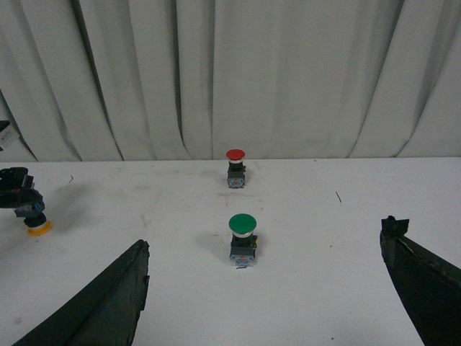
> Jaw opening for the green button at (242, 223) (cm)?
3.7 cm
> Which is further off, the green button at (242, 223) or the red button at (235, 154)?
the red button
